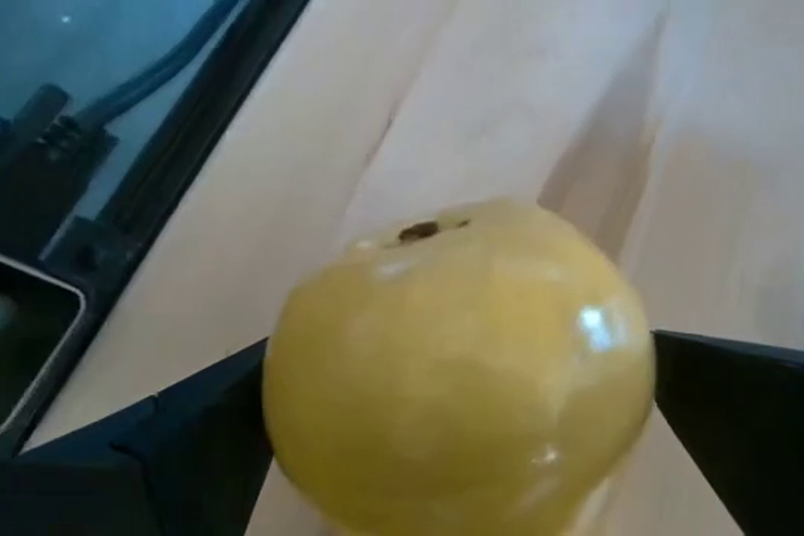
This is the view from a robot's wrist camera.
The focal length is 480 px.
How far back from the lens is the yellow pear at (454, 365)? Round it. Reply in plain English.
I'd estimate 7 cm.
